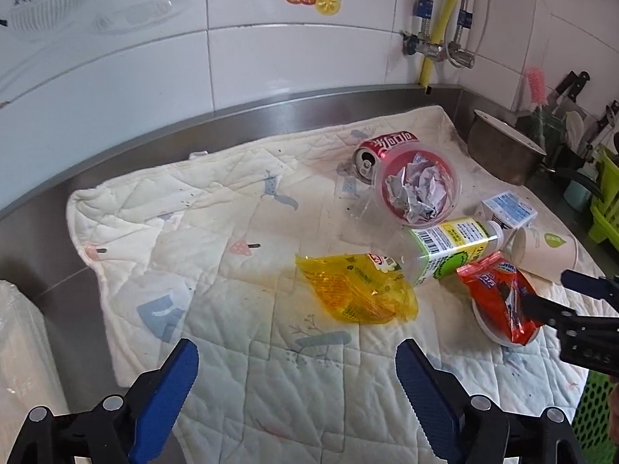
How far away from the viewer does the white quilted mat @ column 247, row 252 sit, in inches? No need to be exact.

12 in

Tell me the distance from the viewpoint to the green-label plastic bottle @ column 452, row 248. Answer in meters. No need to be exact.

0.26 m

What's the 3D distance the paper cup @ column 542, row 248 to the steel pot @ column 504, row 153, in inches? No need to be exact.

11 in

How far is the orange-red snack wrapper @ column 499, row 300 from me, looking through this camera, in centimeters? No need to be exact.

23 cm

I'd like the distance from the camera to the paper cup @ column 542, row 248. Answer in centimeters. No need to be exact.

27 cm

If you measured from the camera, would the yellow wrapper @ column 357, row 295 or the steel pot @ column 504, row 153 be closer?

the yellow wrapper

